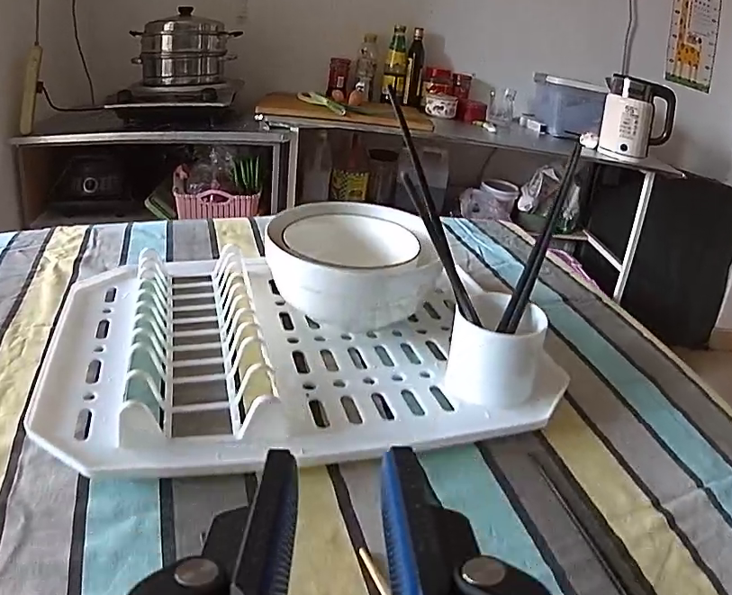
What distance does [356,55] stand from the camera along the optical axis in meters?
1.64

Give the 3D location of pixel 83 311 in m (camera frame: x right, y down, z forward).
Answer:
(-0.250, 0.011, 0.447)

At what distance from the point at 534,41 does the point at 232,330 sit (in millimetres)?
1646

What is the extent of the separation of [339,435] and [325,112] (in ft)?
3.63

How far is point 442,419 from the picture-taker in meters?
0.37

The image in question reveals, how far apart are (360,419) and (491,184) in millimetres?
1555

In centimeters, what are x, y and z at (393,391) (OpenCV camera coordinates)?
(2.1, 6.8, 40.3)

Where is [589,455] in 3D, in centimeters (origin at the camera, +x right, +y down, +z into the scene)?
(16.3, 11.2, 36.7)

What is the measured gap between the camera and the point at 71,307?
1.476ft

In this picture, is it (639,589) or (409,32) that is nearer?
(639,589)

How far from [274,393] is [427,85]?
1499 mm

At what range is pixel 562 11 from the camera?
1606 millimetres

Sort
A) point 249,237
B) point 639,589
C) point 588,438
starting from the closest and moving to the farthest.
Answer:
1. point 639,589
2. point 588,438
3. point 249,237

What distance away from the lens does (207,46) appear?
1326mm

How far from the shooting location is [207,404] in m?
0.36

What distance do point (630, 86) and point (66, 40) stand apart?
163.0cm

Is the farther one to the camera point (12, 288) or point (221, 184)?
point (221, 184)

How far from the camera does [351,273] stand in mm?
408

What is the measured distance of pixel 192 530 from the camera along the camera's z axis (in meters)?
0.27

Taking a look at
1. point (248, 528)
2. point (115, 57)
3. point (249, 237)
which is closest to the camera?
point (248, 528)

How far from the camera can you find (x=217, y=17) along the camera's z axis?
154.2 centimetres

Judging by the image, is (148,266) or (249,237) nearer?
(148,266)

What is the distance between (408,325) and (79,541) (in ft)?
1.07
